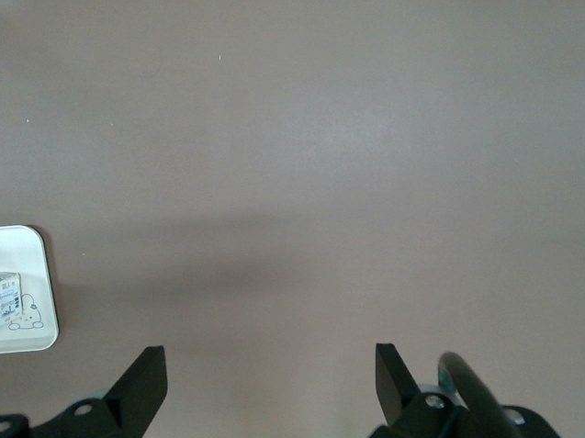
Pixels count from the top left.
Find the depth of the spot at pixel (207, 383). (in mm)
approx. 627 mm
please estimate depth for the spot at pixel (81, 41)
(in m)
approx. 0.543 m
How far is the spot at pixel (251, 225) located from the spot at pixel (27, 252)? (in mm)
approx. 372 mm
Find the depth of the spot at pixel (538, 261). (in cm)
approx. 59.4 cm
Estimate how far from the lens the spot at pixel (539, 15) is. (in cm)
approx. 53.6 cm
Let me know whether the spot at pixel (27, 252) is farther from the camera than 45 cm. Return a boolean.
true
